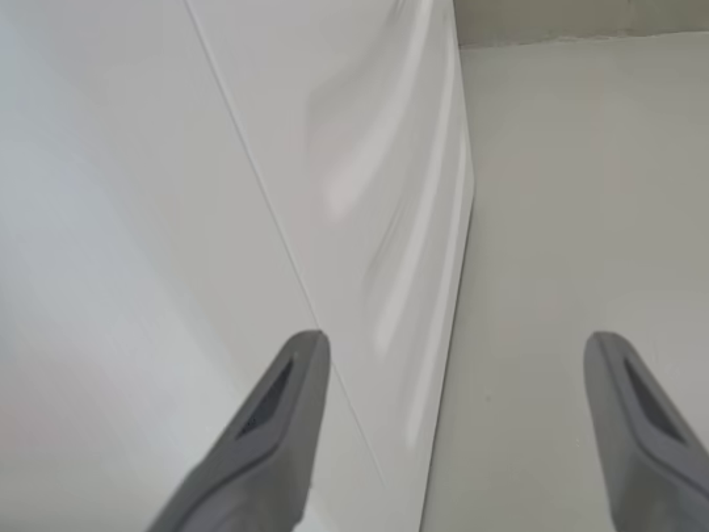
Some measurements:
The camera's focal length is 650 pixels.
Between point (x=240, y=296) and point (x=567, y=305), the more distant from the lens is point (x=567, y=305).
Between point (x=100, y=8) and point (x=357, y=146), the more distant from the lens is point (x=357, y=146).
Between point (x=75, y=84) and point (x=156, y=175), the more distant from the lens is point (x=156, y=175).
Point (x=156, y=175) and point (x=75, y=84) sit about 1.1 inches from each other.
In camera coordinates, point (x=292, y=151) has a depth of 9.0 inches.
A straight line from point (x=100, y=8) to point (x=240, y=296) would be 3.4 inches long.
